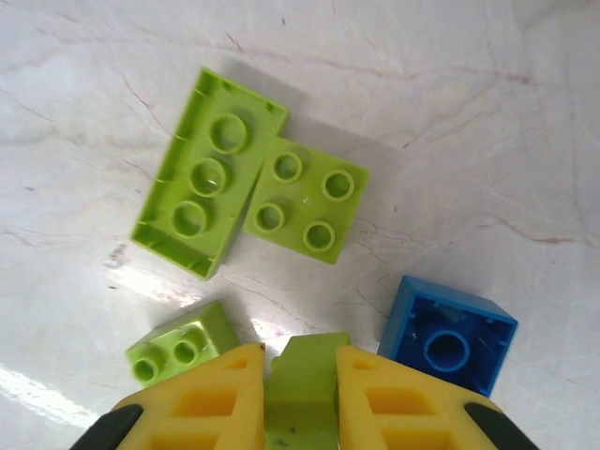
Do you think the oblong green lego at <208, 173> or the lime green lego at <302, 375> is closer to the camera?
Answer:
lime green lego
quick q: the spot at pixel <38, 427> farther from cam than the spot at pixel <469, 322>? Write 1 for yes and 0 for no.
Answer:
1
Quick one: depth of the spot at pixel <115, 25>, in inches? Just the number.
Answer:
5.2
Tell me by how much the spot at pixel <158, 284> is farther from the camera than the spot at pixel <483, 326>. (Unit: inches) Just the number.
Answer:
1.1
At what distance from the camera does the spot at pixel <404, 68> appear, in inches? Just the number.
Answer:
4.8
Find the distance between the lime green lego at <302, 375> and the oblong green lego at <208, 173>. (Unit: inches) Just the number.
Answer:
2.9
